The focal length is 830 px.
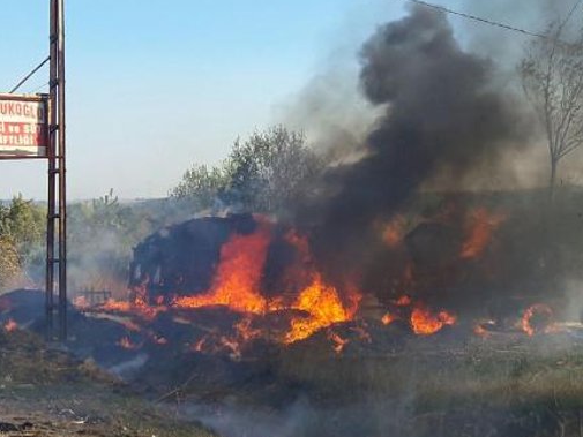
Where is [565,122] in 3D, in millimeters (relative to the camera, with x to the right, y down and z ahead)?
(8578, -3005, 26201)

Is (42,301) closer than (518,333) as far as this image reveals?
No

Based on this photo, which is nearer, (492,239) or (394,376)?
(394,376)

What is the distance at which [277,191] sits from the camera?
42501 mm

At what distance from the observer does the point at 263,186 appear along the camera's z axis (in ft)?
149

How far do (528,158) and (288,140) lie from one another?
70.2ft

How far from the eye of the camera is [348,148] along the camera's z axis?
976 inches

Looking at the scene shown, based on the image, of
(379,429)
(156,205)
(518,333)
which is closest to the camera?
(379,429)

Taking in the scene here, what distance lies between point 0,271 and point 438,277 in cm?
1872

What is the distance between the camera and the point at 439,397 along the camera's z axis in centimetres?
1186

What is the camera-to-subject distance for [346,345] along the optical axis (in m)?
16.2

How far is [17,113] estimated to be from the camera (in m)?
19.1

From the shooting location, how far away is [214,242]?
23541mm

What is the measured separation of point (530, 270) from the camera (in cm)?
2209

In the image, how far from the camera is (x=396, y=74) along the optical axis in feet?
75.0

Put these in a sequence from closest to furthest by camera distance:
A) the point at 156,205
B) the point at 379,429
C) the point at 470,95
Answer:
the point at 379,429, the point at 470,95, the point at 156,205

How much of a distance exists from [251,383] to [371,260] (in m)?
6.58

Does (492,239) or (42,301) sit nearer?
(492,239)

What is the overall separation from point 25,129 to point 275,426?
10.4 metres

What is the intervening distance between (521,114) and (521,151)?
1150 millimetres

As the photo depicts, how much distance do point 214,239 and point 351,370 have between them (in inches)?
414

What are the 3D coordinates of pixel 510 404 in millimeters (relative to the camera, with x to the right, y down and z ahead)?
(2904, 2463, 11033)

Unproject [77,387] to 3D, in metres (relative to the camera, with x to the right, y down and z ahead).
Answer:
(-3.88, 3.08, 14.93)
